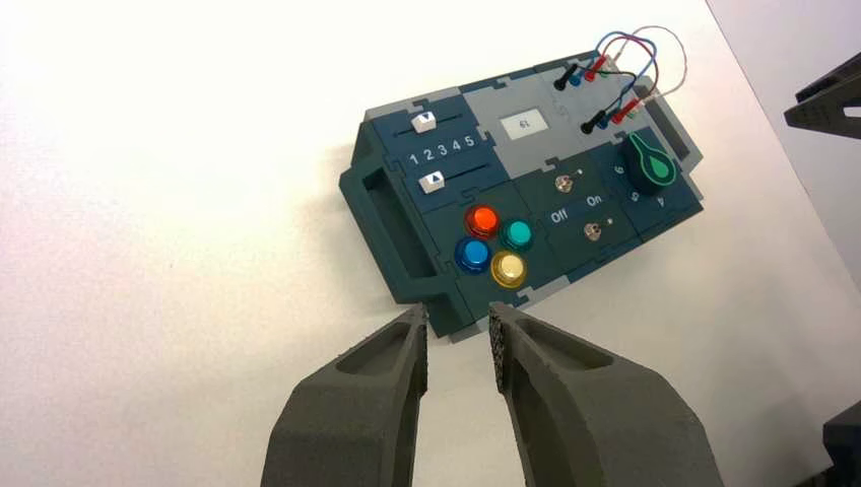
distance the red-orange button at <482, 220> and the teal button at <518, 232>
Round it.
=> 3 cm
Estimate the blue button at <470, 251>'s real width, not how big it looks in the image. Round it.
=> 3 cm
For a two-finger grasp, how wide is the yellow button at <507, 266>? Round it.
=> 3 cm
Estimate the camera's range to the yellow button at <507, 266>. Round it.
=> 37 cm
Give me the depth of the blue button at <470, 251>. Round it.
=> 36 cm
